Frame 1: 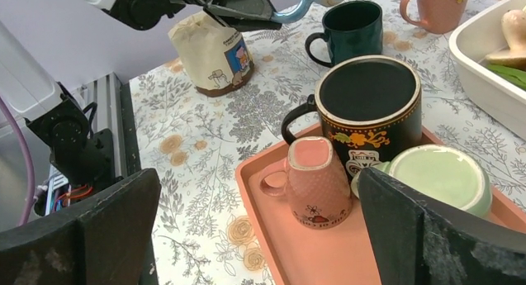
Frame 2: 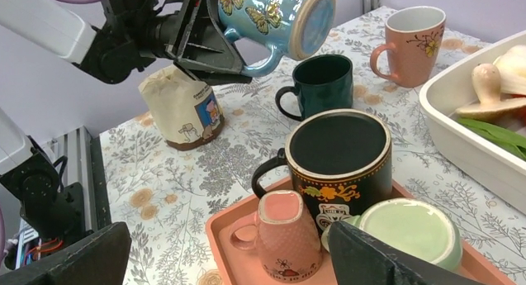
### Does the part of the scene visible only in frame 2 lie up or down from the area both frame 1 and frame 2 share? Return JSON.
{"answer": "up"}

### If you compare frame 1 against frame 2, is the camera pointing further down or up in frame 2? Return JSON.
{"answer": "up"}

